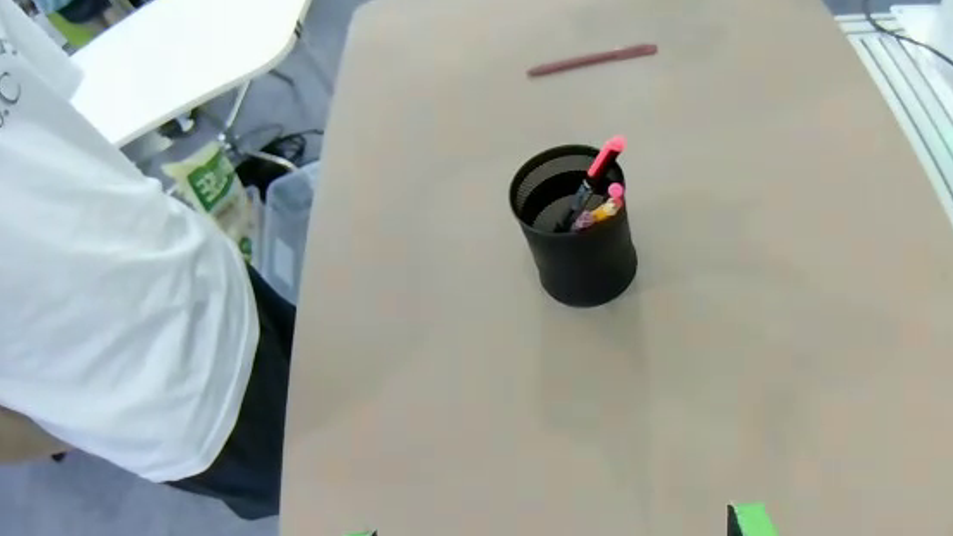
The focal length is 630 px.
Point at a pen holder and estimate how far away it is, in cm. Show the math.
Position in the image: (585, 266)
Endpoints: (548, 150), (607, 301)
Size in pixels = sqrt((607 - 548)^2 + (301 - 150)^2) = 162 px
Physical size: about 12.5 cm
Distance = focal length * physical size / size in pixels = 630 * 12.5 / 162 = 48.6 cm
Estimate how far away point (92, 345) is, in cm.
49.1
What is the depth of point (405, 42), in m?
0.708
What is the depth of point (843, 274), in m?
0.460
